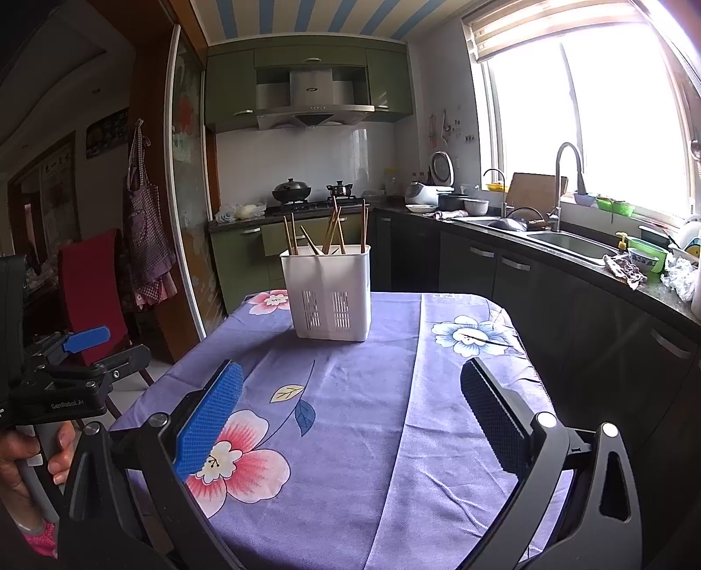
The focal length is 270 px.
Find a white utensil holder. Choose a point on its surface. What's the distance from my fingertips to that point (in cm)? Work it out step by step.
Where the fingertips would meet: pixel (350, 363), depth ≈ 12.9 cm
White utensil holder: pixel (327, 287), depth ≈ 43.4 cm
Ahead = object depth - fingertip depth = 43.4 - 12.9 = 30.5 cm
Right of the fingertips ≈ -3.4 cm
Down from the fingertips ≈ -3.9 cm
Distance = sqrt(ahead^2 + right^2 + down^2) = sqrt(30.5^2 + (-3.4)^2 + (-3.9)^2) = 30.9 cm
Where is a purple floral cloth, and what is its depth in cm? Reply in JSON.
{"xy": [351, 456], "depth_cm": 25.3}
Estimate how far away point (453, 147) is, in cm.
173.3
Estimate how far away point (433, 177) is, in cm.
185.4
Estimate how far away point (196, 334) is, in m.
1.43
